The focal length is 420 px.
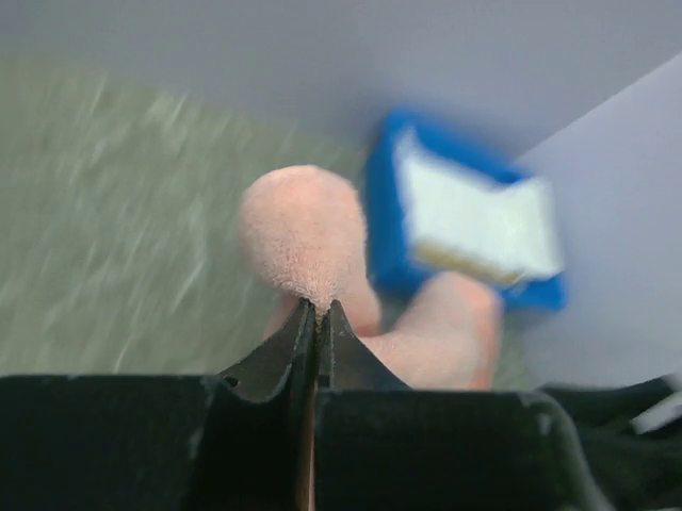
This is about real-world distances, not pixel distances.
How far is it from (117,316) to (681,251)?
821 mm

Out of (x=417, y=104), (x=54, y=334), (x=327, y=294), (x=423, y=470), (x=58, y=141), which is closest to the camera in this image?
(x=423, y=470)

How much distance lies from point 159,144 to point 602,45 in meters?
0.692

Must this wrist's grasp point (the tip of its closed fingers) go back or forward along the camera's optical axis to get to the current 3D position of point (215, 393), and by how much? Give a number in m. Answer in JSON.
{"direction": "back", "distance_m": 0.109}

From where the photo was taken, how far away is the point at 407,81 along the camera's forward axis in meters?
0.641

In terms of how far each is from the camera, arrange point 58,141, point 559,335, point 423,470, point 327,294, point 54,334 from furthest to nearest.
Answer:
point 559,335 > point 58,141 > point 54,334 > point 327,294 > point 423,470

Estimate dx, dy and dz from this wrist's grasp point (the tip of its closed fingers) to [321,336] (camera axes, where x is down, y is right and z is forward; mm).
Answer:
(4, 1, -36)

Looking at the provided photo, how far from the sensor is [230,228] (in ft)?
2.020

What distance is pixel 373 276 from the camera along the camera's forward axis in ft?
2.060

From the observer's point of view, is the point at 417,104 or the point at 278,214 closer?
the point at 278,214

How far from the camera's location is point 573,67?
67.2 cm

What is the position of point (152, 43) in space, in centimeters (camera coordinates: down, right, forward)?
(-26.3, -22.8, 50.5)

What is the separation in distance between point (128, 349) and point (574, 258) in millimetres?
763

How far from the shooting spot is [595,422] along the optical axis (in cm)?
40.2

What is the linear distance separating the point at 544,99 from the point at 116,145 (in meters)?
0.702

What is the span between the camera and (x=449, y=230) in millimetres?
707

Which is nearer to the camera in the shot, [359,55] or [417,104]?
[359,55]

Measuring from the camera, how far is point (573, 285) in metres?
0.783

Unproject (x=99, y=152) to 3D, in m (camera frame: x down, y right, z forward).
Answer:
(-0.141, -0.321, 0.553)

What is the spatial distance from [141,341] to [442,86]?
572 millimetres

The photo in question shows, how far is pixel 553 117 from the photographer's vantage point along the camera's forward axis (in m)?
0.788

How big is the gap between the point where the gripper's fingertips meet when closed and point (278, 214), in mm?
41

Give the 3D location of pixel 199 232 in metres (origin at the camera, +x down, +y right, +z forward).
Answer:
(-0.036, -0.196, 0.584)

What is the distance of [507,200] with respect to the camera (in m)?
0.832

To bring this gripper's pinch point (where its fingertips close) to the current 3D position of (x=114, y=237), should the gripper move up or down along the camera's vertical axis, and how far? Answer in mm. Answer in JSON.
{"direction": "up", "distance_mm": 43}

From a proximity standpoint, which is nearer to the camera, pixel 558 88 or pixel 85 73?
pixel 85 73

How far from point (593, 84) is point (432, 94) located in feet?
0.972
